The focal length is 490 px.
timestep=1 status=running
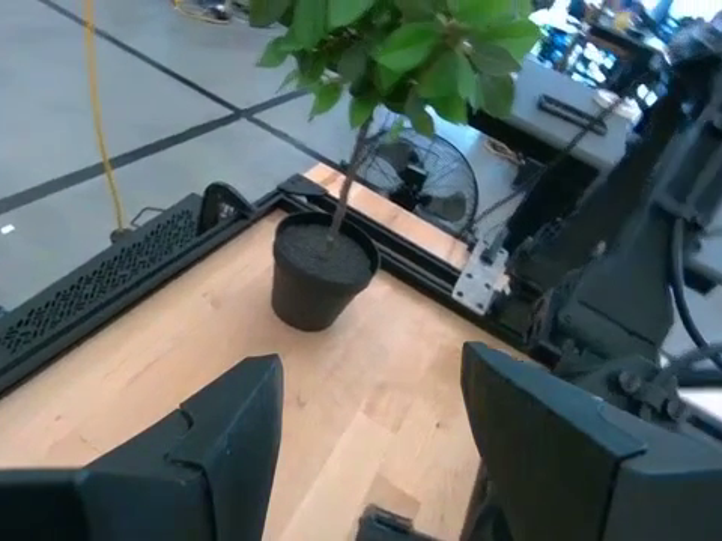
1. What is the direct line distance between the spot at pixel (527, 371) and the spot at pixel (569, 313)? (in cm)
24.7 centimetres
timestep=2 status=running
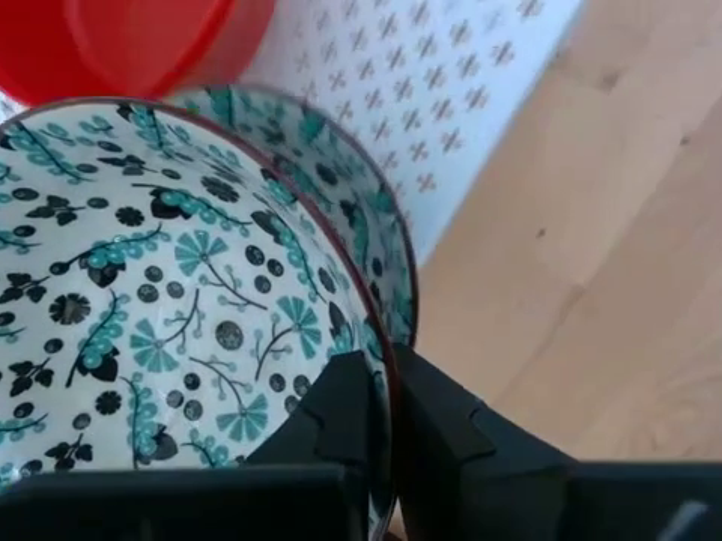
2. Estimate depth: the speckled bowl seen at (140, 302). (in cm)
15.4 centimetres
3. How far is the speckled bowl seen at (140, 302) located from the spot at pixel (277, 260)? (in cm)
5.2 centimetres
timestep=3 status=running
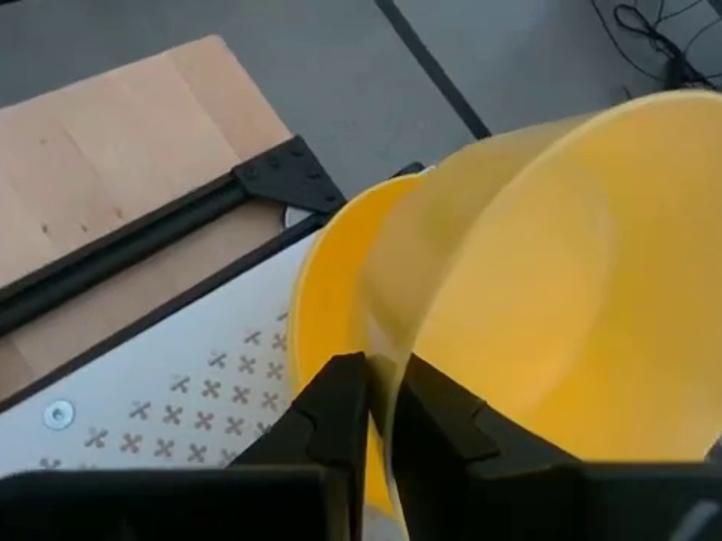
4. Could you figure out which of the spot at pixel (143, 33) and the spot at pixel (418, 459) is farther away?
the spot at pixel (143, 33)
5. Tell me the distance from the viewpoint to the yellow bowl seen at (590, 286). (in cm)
15.4 centimetres
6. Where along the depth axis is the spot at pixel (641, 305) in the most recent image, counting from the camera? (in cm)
15.5 centimetres
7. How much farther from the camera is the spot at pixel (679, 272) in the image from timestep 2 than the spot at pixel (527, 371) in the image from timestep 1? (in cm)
18.7 centimetres
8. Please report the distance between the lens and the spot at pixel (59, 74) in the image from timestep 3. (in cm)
111.5 centimetres
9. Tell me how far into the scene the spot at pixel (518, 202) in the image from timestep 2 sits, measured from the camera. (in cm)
29.4 centimetres
